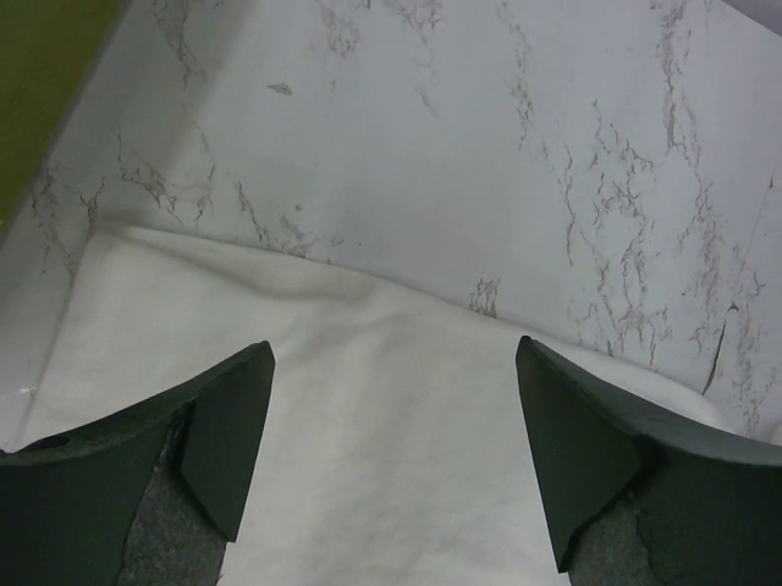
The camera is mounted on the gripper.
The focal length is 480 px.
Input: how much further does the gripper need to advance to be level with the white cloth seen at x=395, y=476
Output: 0.7 centimeters
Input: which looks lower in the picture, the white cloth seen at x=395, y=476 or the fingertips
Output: the white cloth seen at x=395, y=476
